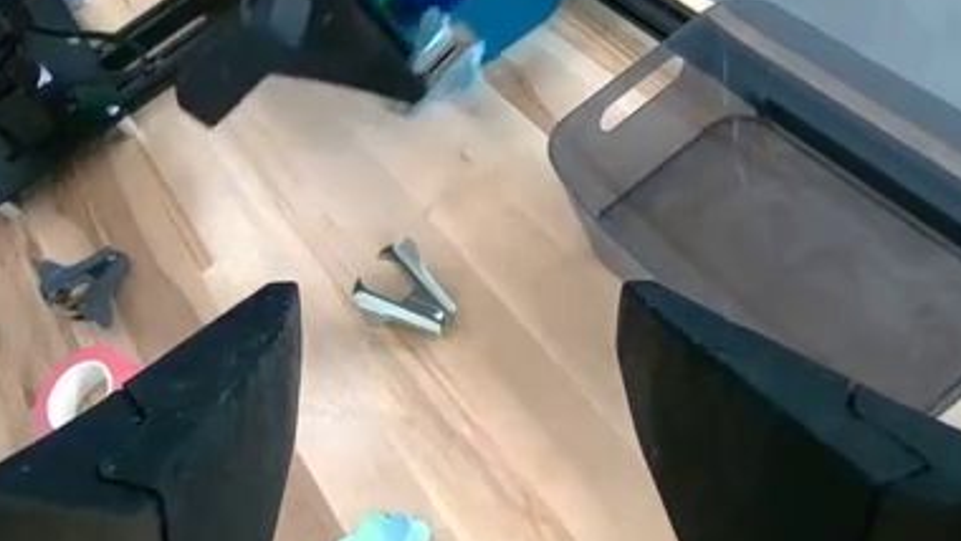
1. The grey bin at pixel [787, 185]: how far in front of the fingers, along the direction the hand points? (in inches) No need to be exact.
around 12 inches
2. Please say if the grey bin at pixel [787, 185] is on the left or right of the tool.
right
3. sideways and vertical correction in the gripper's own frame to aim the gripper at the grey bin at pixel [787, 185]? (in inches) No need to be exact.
8 inches to the right, 4 inches down
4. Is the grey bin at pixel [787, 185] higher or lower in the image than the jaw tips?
higher
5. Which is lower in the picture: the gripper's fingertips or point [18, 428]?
point [18, 428]
